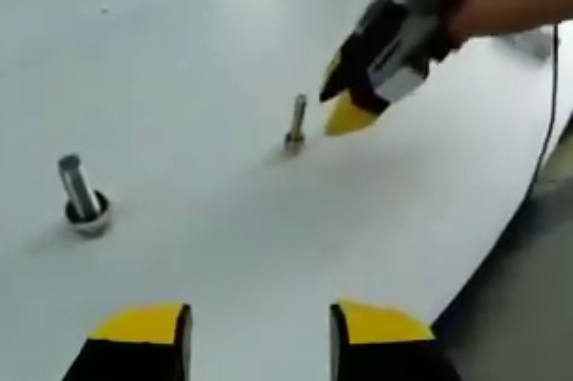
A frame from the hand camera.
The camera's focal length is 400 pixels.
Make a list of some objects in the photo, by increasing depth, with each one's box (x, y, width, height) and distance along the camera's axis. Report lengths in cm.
metal bolt: [58, 155, 43, 67]; 25.4 cm
metal bolt: [284, 93, 24, 58]; 35.4 cm

